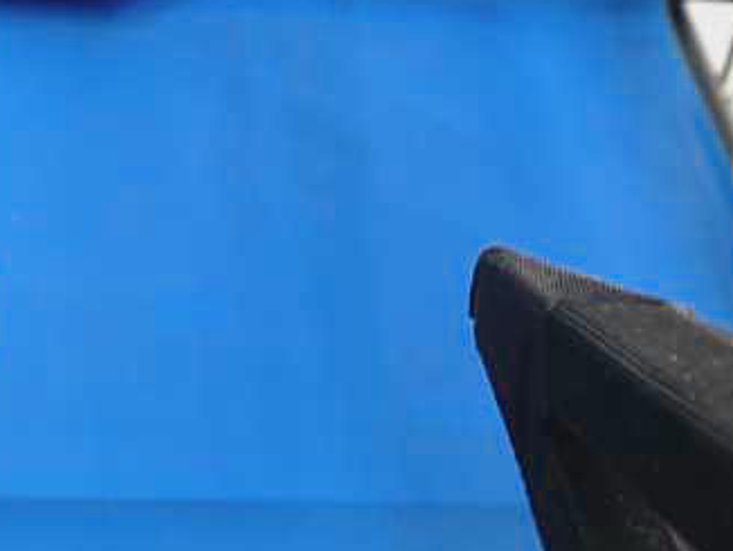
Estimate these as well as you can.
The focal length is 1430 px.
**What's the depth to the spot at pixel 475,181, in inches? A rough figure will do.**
23

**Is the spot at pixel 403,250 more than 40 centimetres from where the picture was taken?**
Yes.

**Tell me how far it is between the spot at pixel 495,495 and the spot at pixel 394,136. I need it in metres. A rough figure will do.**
0.17

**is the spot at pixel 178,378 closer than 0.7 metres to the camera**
Yes.

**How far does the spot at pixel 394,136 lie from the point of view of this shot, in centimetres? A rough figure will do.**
60

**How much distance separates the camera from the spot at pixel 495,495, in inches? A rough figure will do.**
20

